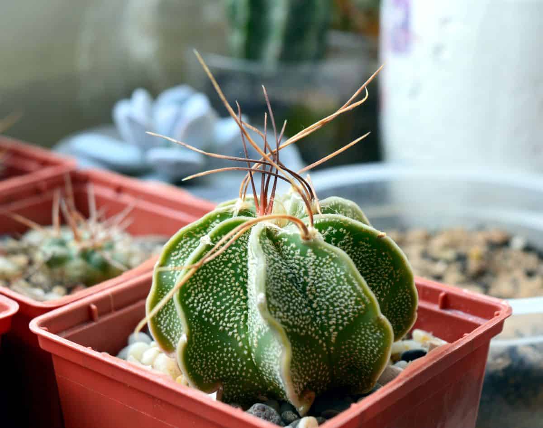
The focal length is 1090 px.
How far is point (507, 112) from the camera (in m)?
0.347
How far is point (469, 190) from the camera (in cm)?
36.0
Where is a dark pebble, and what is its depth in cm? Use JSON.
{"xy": [331, 402], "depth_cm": 20.9}
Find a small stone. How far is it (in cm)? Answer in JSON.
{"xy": [265, 413], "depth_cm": 20.2}
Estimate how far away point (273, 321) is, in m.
0.195
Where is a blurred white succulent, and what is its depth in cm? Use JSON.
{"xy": [155, 150], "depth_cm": 35.3}
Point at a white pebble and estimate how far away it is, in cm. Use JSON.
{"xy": [426, 338], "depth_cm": 23.4}
